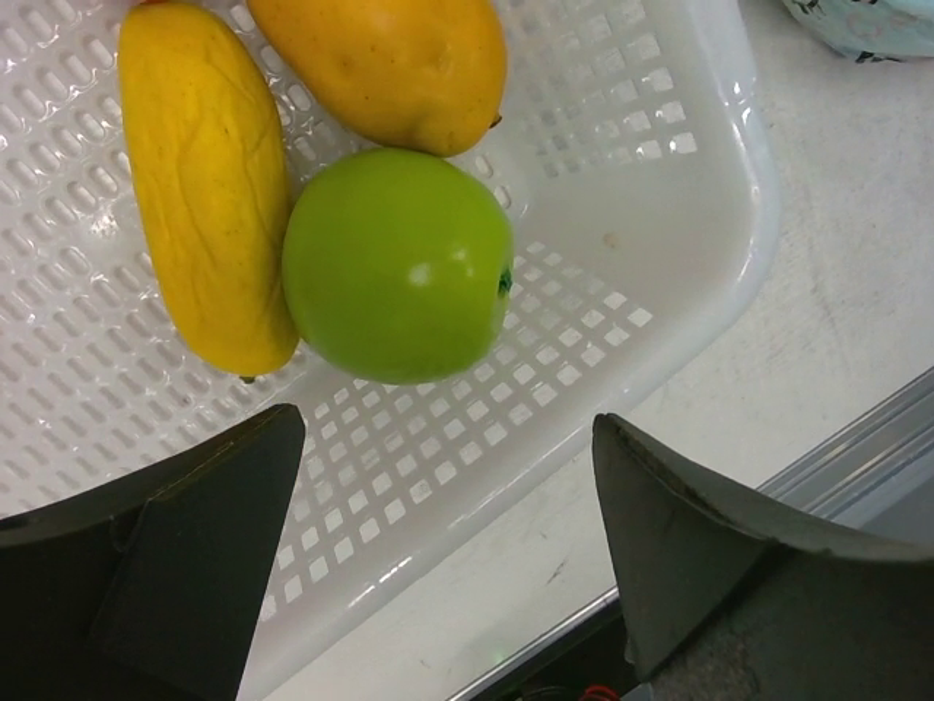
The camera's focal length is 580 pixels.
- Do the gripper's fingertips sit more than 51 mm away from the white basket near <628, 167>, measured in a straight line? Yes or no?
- yes
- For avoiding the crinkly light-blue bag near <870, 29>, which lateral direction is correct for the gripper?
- left
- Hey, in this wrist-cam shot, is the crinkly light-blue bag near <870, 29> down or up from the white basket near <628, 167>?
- up
